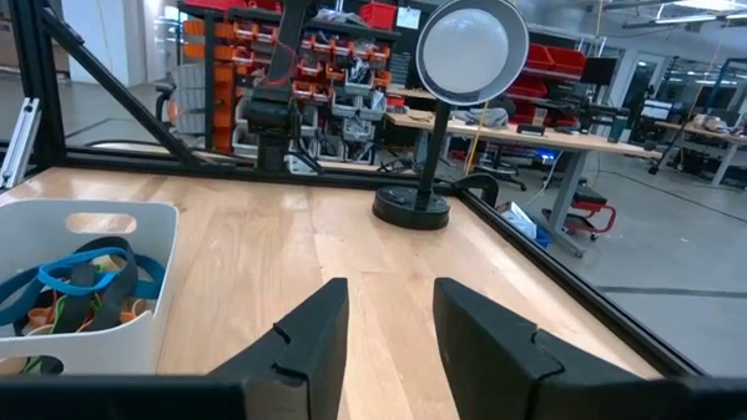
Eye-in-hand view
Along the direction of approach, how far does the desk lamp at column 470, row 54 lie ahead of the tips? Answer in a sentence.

The forward offset of the desk lamp at column 470, row 54 from the gripper's fingertips along the gripper's pointing direction is 0.405 m.

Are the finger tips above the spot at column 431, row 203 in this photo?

No.

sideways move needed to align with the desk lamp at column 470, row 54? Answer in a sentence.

Measured sideways from the fingers, the position of the desk lamp at column 470, row 54 is 0.127 m right.

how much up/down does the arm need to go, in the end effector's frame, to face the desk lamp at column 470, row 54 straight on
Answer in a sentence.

The end-effector-frame vertical offset from the gripper line to the desk lamp at column 470, row 54 comes out to 0.075 m up.

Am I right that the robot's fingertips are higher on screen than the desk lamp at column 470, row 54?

No.

